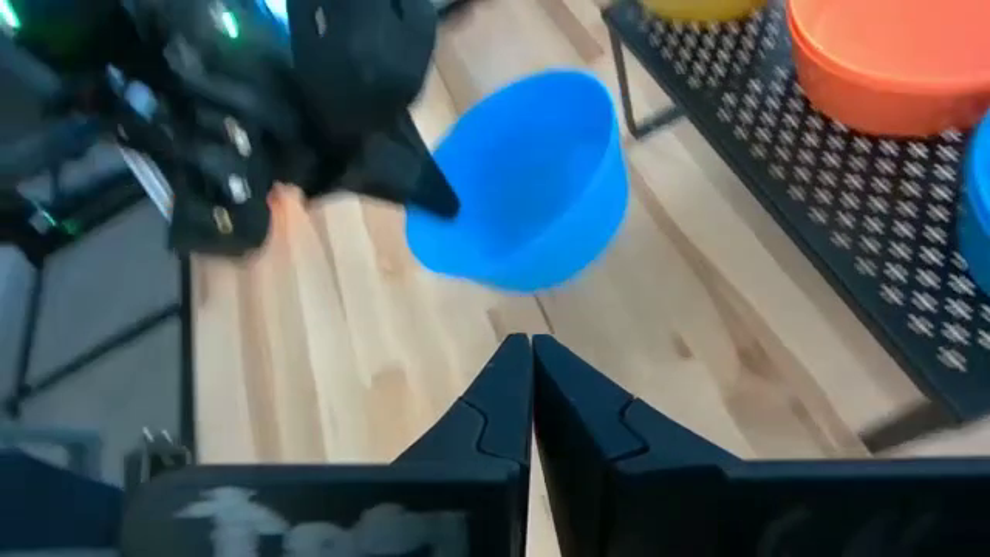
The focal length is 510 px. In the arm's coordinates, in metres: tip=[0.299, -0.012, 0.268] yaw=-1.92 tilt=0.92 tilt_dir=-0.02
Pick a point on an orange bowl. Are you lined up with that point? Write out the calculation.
Orange bowl: at (891, 59)
Where the gripper would land, going straight down: (670, 485)
Offset right in the image ≈ 0.151 m
Offset up in the image ≈ 0.183 m
Image right, in the arm's axes = (cos(yaw), sin(yaw)) = (cos(-1.92), sin(-1.92)) = (-0.342, -0.940)
Image up, in the arm's axes = (-sin(yaw), cos(yaw)) = (0.940, -0.342)
Move = offset right * image right + offset up * image up = 0.151 * (-0.342, -0.940) + 0.183 * (0.940, -0.342) = (0.120, -0.205) m
New position = tip + move = (0.299, -0.012) + (0.120, -0.205) = (0.419, -0.217) m
Distance to move = sqrt(0.120^2 + (-0.205)^2) = 0.238 m
Lined up (within 0.02 m)? 0.238 >= 0.02, so no
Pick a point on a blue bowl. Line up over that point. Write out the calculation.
Blue bowl: at (531, 161)
Where the gripper would land, going straight down: (670, 485)
Offset right in the image ≈ -0.036 m
Offset up in the image ≈ 0.156 m
Image right, in the arm's axes = (cos(yaw), sin(yaw)) = (cos(-1.92), sin(-1.92)) = (-0.342, -0.940)
Image up, in the arm's axes = (-sin(yaw), cos(yaw)) = (0.940, -0.342)
Move = offset right * image right + offset up * image up = -0.036 * (-0.342, -0.940) + 0.156 * (0.940, -0.342) = (0.159, -0.020) m
New position = tip + move = (0.299, -0.012) + (0.159, -0.020) = (0.458, -0.032) m
Distance to move = sqrt(0.159^2 + (-0.020)^2) = 0.160 m
Already lined up (within 0.02 m)? 0.160 >= 0.02, so no
